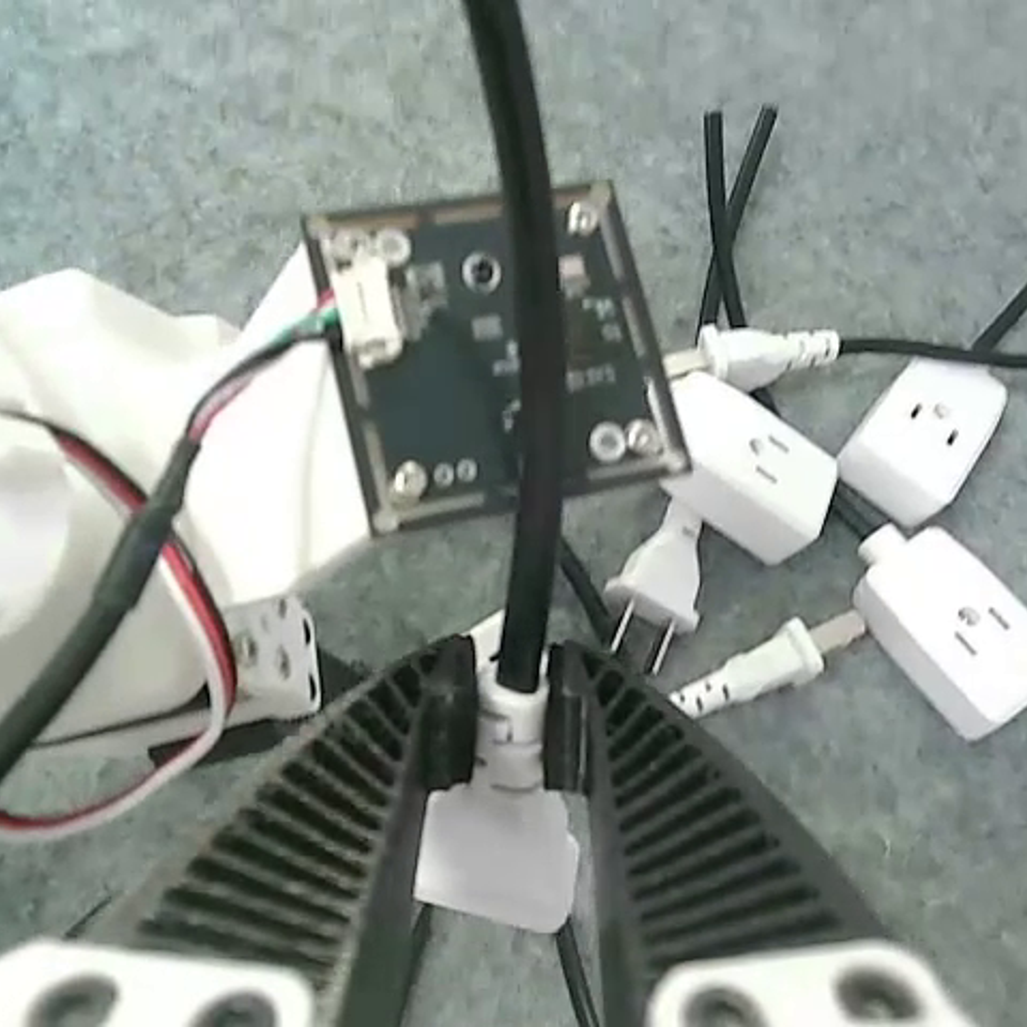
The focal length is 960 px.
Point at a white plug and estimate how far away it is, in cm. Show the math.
Pixel: (948, 621)
Endpoints: (871, 536), (1025, 705)
Size in pixels = √((1025 - 871)² + (705 - 536)²) = 229 px
True size ≈ 5.6 cm
Distance = focal length · true size / size in pixels = 960 · 5.6 / 229 = 23.5 cm
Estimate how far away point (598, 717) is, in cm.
11.3
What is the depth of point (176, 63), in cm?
29.4
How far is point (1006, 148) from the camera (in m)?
0.327
